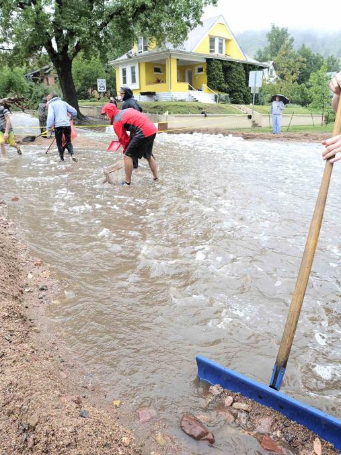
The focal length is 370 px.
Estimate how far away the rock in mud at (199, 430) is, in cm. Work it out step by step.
Edges: (180, 417), (213, 443)
Actual size ≈ 23.9 cm
Size in pixels = √((213 − 180)² + (443 − 417)²) = 42 px
Depth = focal length × actual size / size in pixels = 370 × 23.9 / 42 = 210.5 cm
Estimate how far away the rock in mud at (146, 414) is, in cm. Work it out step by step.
Edges: (137, 414), (156, 414)
Actual size ≈ 11.7 cm
Size in pixels = 156 − 137 = 19 px
Depth = focal length × actual size / size in pixels = 370 × 11.7 / 19 = 227.8 cm
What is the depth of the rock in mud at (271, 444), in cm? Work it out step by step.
Edges: (258, 439), (283, 451)
Actual size ≈ 15.1 cm
Size in pixels = √((283 − 258)² + (451 − 439)²) = 28 px
Depth = focal length × actual size / size in pixels = 370 × 15.1 / 28 = 199.5 cm
